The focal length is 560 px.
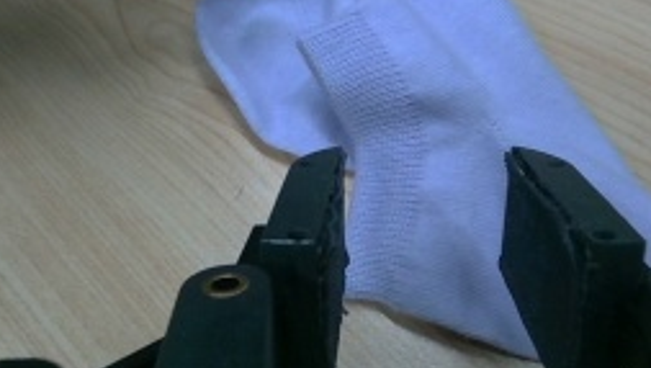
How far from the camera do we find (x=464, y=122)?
130 millimetres

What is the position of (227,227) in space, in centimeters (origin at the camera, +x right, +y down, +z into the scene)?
(-2.4, 1.1, 14.2)

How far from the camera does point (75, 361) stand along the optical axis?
0.13 meters

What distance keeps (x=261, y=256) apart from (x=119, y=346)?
7.4cm

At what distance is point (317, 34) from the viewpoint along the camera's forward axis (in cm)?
13.5

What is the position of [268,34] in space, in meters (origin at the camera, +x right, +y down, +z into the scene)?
(-0.016, -0.045, 0.167)

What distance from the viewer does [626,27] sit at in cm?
15.9

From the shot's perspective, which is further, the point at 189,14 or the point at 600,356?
the point at 189,14

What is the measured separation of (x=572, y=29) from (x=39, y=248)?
0.519 feet

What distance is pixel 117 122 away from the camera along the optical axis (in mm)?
163

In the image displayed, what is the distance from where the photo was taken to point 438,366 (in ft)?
0.39

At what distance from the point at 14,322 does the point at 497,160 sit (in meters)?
0.12

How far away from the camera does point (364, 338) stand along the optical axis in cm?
12.5

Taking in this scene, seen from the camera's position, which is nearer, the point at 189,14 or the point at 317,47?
the point at 317,47

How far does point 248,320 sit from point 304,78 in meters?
0.10

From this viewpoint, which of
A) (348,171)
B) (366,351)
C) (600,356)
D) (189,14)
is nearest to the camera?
(600,356)

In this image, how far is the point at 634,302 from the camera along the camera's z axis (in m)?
0.07

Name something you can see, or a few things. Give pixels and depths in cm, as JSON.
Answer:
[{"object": "sock", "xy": [415, 106], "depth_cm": 13.0}]
